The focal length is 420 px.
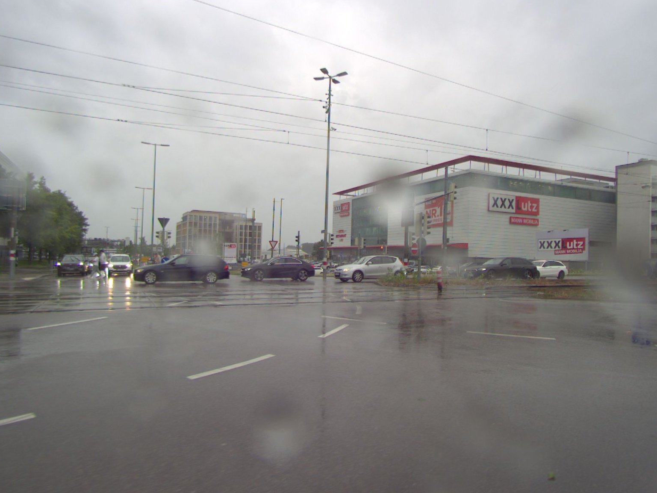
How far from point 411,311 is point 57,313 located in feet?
55.0

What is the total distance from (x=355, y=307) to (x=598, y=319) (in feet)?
33.0

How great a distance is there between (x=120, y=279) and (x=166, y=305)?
7557mm

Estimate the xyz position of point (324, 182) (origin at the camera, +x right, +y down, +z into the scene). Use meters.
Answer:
(-0.31, -4.46, 30.38)

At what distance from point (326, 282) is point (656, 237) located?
1933 centimetres

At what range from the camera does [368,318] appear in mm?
9142

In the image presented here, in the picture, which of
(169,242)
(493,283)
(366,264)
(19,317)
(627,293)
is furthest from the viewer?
(169,242)

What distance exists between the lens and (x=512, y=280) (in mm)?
24341

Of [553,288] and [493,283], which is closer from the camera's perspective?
[553,288]

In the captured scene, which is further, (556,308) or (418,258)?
(418,258)

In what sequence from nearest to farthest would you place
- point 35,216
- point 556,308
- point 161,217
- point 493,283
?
1. point 556,308
2. point 493,283
3. point 161,217
4. point 35,216

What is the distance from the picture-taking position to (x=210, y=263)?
19.9 m

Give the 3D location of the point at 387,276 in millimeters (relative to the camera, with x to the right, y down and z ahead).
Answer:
(2887, 1388, 21027)

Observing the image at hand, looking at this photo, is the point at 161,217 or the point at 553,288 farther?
the point at 161,217

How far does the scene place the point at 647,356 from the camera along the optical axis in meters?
14.6

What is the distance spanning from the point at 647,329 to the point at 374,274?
1219 centimetres

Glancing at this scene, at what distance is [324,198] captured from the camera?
3033 centimetres

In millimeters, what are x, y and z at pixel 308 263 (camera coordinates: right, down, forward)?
(-1264, 1016, 25903)

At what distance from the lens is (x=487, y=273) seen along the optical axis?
2498 centimetres

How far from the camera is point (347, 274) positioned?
77.4 feet

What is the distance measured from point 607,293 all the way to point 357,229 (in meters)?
20.8

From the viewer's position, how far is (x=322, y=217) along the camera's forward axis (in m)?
30.3

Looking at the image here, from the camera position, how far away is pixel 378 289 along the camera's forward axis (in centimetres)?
2091
